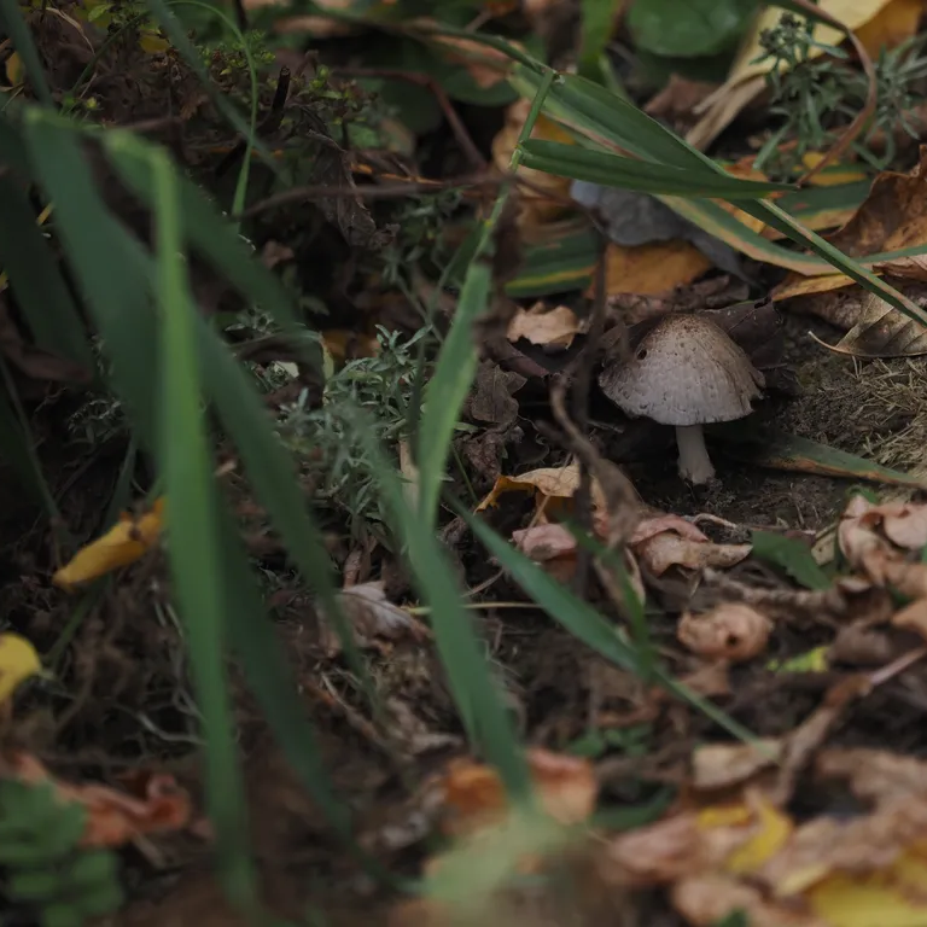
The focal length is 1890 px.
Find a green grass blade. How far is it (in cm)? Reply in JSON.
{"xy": [196, 546], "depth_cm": 42.2}
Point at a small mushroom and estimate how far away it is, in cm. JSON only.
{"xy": [684, 384], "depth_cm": 58.4}
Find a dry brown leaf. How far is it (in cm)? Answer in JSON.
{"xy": [890, 221], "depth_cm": 68.7}
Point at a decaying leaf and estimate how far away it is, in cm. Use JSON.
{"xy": [109, 804], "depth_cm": 46.2}
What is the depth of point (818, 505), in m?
0.594
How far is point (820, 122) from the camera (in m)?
0.750
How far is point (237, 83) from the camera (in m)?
0.644
